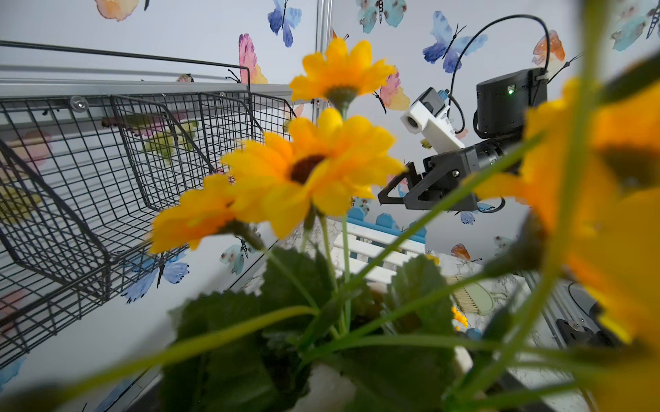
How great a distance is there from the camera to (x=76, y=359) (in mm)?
296

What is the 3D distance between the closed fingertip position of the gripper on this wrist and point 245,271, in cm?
57.4

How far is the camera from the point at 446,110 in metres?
0.30

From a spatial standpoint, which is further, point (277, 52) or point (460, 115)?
point (460, 115)

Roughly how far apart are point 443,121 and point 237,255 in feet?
1.67

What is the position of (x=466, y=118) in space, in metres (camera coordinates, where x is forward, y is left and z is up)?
(0.643, -0.370, 0.238)

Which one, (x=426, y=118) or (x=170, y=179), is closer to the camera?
(x=426, y=118)

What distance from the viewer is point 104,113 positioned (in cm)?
25.2

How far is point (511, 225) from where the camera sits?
0.70 meters

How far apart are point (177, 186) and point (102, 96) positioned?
0.13 m

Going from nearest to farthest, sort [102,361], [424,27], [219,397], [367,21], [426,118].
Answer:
[219,397] → [426,118] → [102,361] → [424,27] → [367,21]

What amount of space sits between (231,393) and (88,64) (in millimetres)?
344

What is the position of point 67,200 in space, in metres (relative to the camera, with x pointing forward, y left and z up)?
(0.244, 0.280, 0.010)

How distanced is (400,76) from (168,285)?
0.73 meters

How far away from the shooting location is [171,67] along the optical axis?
318mm

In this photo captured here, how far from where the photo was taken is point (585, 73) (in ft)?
0.15

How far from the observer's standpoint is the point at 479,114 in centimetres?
32.2

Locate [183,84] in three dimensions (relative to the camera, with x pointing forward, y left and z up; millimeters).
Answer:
(318, 206, 162)

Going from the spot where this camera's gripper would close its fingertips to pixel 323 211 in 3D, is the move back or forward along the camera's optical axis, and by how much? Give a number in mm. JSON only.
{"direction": "back", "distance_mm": 21}

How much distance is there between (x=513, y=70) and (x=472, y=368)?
736 millimetres

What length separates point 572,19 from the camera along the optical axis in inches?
19.66

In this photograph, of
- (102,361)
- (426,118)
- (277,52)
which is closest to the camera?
(426,118)

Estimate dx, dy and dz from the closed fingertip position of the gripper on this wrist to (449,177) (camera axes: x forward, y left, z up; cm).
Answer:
(19.4, -14.5, 8.8)

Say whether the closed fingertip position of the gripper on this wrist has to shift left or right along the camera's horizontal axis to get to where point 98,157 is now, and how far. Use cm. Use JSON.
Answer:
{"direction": "left", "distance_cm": 26.7}

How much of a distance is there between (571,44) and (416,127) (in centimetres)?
53.0

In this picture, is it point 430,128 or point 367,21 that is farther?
point 367,21

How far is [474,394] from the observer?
0.217ft
